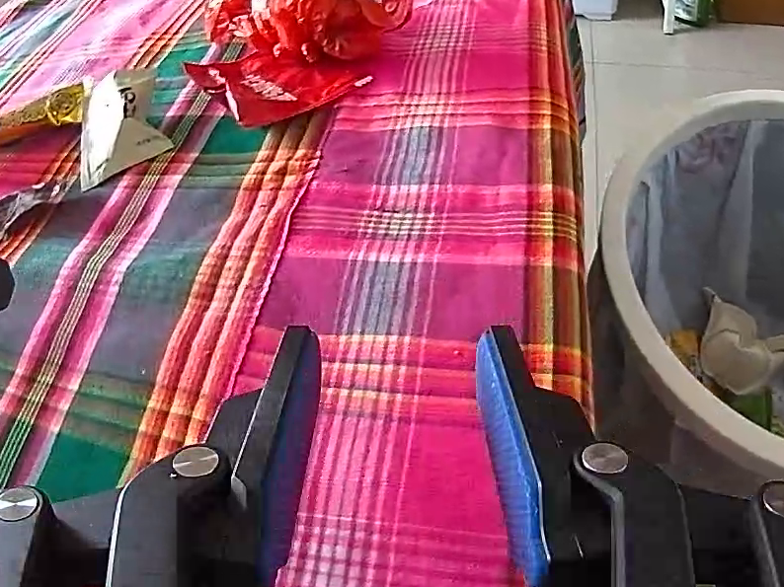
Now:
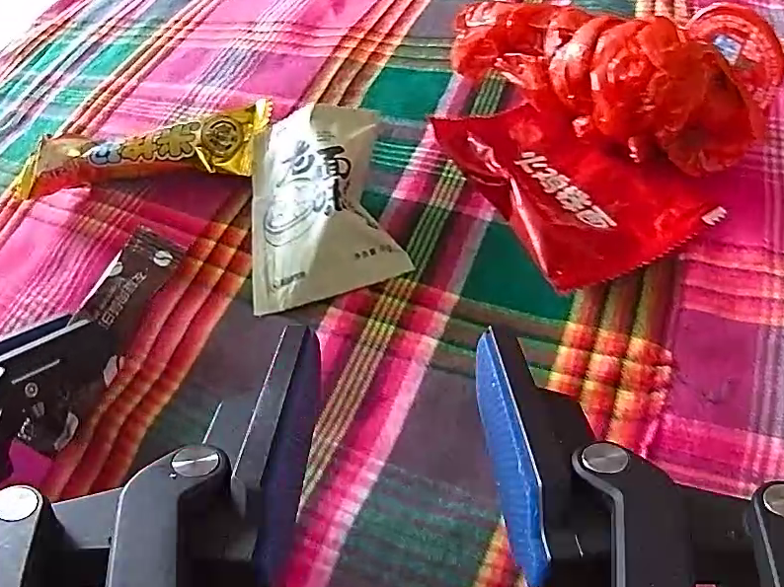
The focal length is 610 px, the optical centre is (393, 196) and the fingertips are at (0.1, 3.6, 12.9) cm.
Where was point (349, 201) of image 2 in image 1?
[134, 115]
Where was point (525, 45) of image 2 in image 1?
[243, 10]
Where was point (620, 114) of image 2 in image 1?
[290, 32]
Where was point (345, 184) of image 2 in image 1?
[132, 106]
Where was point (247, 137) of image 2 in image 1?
[79, 100]
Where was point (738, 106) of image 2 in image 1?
[356, 7]
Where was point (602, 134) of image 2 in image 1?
[287, 49]
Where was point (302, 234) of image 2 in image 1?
[108, 139]
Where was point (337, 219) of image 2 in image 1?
[126, 123]
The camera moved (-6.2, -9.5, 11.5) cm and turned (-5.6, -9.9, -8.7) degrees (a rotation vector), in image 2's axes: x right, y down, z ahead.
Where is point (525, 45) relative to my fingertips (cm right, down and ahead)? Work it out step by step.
Match in image 1: (243, 10)
Lens distortion: too large to triangulate
Depth ~ 22.7 cm
Right of the camera ~ 5.1 cm
Down from the camera ~ -5.8 cm
Offset = (right, down, depth) - fingertips = (5.1, -5.8, 22.7) - (0.1, 3.6, 12.9) = (5.0, -9.4, 9.8) cm
Between the fingers? no
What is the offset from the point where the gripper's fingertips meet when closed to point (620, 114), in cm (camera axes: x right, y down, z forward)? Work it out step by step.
Match in image 1: (290, 32)
Lens distortion: too large to triangulate
Depth ~ 19.4 cm
Right of the camera ~ 7.7 cm
Down from the camera ~ -2.7 cm
Offset = (right, down, depth) - fingertips = (7.7, -2.7, 19.4) - (0.1, 3.6, 12.9) = (7.6, -6.3, 6.5) cm
Between the fingers? no
